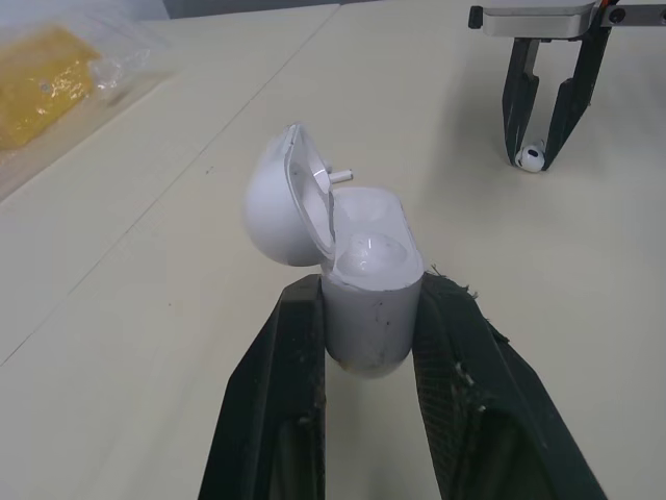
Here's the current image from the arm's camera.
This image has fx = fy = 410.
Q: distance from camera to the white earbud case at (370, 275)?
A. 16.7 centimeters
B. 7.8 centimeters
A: B.
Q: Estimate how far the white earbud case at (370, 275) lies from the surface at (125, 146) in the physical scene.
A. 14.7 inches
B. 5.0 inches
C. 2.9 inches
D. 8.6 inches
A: A.
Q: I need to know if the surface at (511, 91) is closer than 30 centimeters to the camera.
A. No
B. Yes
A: B.
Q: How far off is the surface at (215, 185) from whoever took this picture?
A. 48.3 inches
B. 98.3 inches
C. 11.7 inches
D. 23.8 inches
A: C.
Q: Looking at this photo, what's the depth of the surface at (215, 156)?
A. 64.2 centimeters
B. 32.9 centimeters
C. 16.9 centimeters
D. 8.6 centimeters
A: B.
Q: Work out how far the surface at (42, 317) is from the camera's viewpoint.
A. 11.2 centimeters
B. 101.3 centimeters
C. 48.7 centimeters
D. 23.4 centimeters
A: D.
